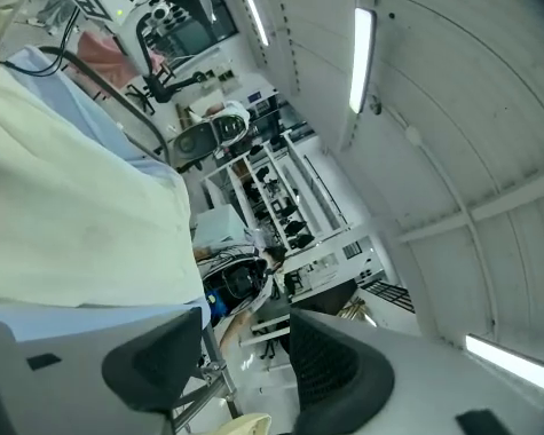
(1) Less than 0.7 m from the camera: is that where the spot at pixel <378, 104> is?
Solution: no
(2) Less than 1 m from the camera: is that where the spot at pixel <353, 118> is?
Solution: no
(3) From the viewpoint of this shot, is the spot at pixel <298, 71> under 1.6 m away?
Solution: no
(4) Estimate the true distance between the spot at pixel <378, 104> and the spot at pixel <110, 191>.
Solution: 2.17 m
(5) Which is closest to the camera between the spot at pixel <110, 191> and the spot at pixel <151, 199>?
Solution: the spot at pixel <110, 191>
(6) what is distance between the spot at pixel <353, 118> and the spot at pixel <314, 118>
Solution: 1.52 m
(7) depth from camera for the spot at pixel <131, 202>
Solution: 0.26 m
